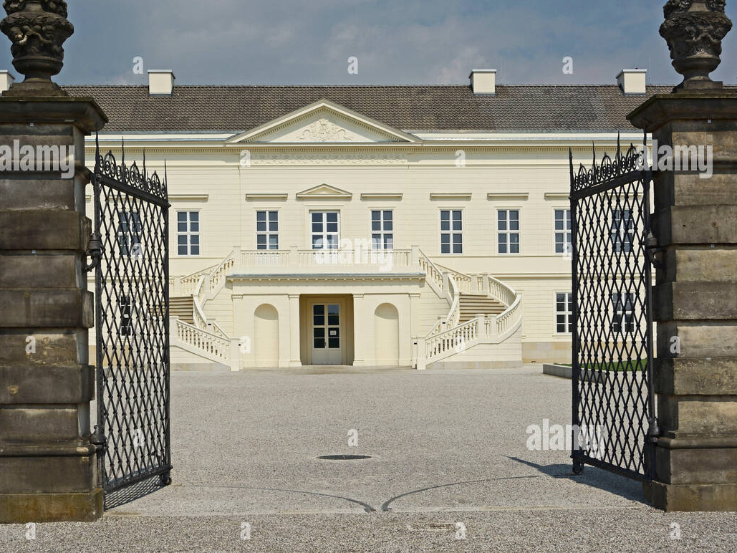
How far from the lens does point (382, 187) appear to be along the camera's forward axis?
37.9 metres

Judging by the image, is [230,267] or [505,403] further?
[230,267]

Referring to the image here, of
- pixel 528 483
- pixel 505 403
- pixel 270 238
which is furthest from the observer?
pixel 270 238

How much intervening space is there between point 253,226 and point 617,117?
16.5 meters

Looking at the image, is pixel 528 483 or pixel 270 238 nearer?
pixel 528 483

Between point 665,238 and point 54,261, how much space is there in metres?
4.87

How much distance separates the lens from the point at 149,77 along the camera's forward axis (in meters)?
40.8

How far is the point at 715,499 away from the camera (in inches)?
286

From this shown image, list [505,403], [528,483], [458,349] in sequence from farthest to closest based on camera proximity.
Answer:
[458,349]
[505,403]
[528,483]

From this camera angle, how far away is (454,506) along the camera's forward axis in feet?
25.6

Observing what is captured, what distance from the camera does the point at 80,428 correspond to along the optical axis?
7.17 meters

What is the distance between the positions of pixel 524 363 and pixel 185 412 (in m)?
20.8

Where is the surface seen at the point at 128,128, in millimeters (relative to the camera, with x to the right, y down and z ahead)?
(-10017, -6174, 38284)

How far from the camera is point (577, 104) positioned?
4101cm

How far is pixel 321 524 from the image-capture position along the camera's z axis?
6.79 metres

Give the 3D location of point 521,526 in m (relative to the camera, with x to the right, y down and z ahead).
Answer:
(1.11, 1.82, 6.70)

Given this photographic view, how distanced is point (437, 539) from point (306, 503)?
77.3 inches

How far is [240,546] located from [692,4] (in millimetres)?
5588

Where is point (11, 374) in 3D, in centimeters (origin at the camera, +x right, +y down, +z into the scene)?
(-277, 76, 706)

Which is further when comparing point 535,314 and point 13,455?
point 535,314

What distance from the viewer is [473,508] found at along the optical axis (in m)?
7.52

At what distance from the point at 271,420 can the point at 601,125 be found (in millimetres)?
28100

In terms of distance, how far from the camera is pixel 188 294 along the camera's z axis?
112 feet
